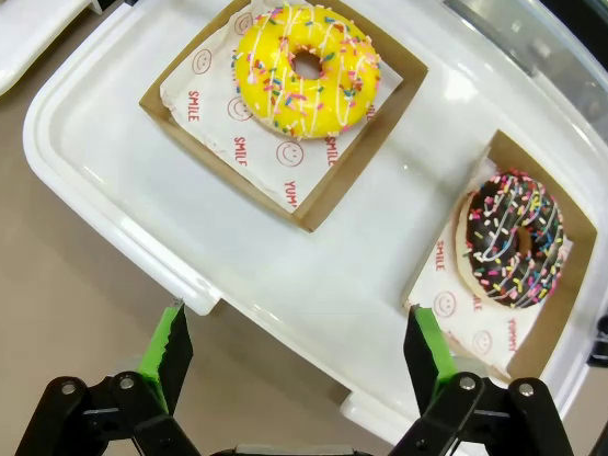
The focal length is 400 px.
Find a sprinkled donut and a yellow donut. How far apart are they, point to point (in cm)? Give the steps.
Sprinkled donut: pixel (511, 253), depth ≈ 22.1 cm
Yellow donut: pixel (304, 107), depth ≈ 23.1 cm
Gap across the image ≈ 16.0 cm
Depth gap = 23.1 − 22.1 = 1.0 cm
Straight-line distance = √(gap across the image² + depth gap²) = √(16.0² + 1.0²) = 16.0 cm
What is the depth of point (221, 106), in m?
0.257
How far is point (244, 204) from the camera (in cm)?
24.9
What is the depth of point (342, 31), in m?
0.238
